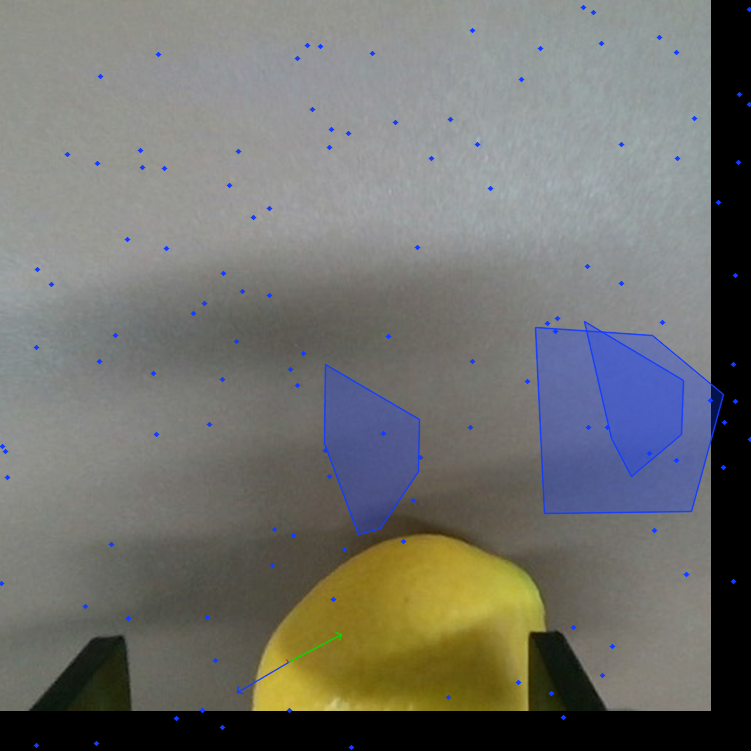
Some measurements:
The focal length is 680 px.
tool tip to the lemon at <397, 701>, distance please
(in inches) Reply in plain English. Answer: The straight-line distance between the gripper tips and the lemon at <397, 701> is 1.1 inches.
